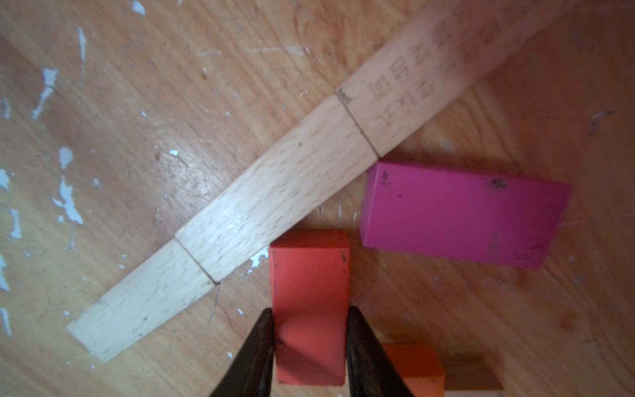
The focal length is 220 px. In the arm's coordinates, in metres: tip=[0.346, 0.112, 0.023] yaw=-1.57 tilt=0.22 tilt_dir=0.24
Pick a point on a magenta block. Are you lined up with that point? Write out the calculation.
Magenta block: at (464, 212)
Going straight down, the gripper lands at: (312, 320)
Offset right in the picture ≈ 0.050 m
Offset up in the picture ≈ 0.049 m
Picture right, in the arm's axes = (cos(yaw), sin(yaw)) = (cos(-1.57), sin(-1.57)) = (0.001, -1.000)
Picture up, in the arm's axes = (-sin(yaw), cos(yaw)) = (1.000, 0.001)
Move = offset right × picture right + offset up × picture up = 0.050 × (0.001, -1.000) + 0.049 × (1.000, 0.001) = (0.049, -0.050) m
Goal = tip + move = (0.346, 0.112) + (0.049, -0.050) = (0.395, 0.062) m
Distance to move = √(0.049² + (-0.050)²) = 0.070 m
Lined up (within 0.02 m)? 0.070 ≥ 0.02, so no
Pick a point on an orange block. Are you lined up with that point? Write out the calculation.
Orange block: at (412, 364)
Going straight down, the gripper lands at: (312, 320)
Offset right in the picture ≈ 0.043 m
Offset up in the picture ≈ -0.018 m
Picture right, in the arm's axes = (cos(yaw), sin(yaw)) = (cos(-1.57), sin(-1.57)) = (0.001, -1.000)
Picture up, in the arm's axes = (-sin(yaw), cos(yaw)) = (1.000, 0.001)
Move = offset right × picture right + offset up × picture up = 0.043 × (0.001, -1.000) + (-0.018) × (1.000, 0.001) = (-0.018, -0.043) m
Goal = tip + move = (0.346, 0.112) + (-0.018, -0.043) = (0.328, 0.069) m
Distance to move = √((-0.018)² + (-0.043)²) = 0.047 m
Lined up (within 0.02 m)? 0.047 ≥ 0.02, so no
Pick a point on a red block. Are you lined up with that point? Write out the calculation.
Red block: at (309, 268)
Going straight down, the gripper lands at: (312, 320)
Offset right in the picture ≈ -0.001 m
Offset up in the picture ≈ 0.027 m
Picture right, in the arm's axes = (cos(yaw), sin(yaw)) = (cos(-1.57), sin(-1.57)) = (0.001, -1.000)
Picture up, in the arm's axes = (-sin(yaw), cos(yaw)) = (1.000, 0.001)
Move = offset right × picture right + offset up × picture up = -0.001 × (0.001, -1.000) + 0.027 × (1.000, 0.001) = (0.027, 0.001) m
Goal = tip + move = (0.346, 0.112) + (0.027, 0.001) = (0.373, 0.113) m
Distance to move = √(0.027² + 0.001²) = 0.027 m
Lined up (within 0.02 m)? 0.027 ≥ 0.02, so no
